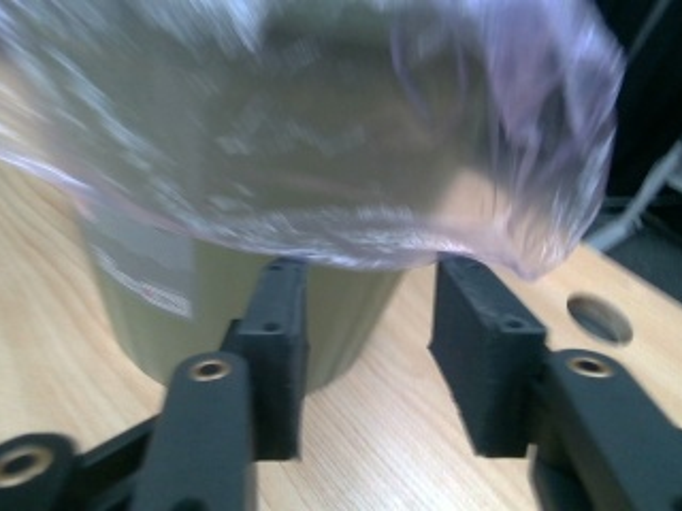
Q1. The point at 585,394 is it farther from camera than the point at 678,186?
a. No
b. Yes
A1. a

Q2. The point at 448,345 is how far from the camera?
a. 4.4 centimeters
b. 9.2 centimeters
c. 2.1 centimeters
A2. b

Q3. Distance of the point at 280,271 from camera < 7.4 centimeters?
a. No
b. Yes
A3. a

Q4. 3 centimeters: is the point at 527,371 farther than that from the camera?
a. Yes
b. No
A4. a

